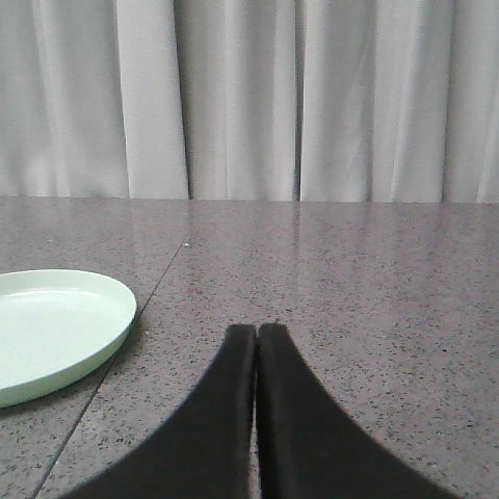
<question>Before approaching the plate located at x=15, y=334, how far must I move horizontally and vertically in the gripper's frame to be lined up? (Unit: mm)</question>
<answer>Go 176 millimeters left and 136 millimeters down.</answer>
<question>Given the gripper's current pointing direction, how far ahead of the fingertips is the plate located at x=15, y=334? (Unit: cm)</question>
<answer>Roughly 22.8 centimeters ahead of the tips.</answer>
